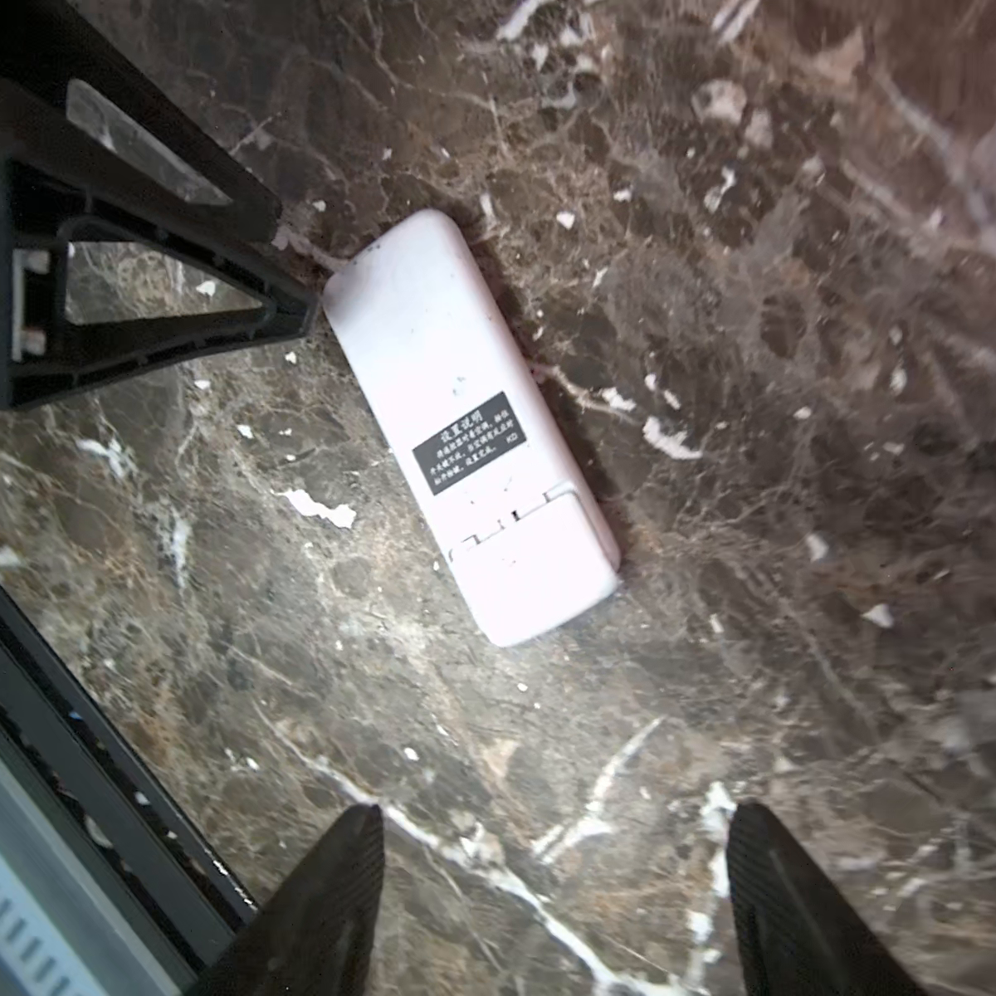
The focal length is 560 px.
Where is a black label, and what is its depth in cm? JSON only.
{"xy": [487, 430], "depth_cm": 18.5}
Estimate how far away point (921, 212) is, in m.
0.171
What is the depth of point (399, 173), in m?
0.203
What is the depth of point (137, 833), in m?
0.247
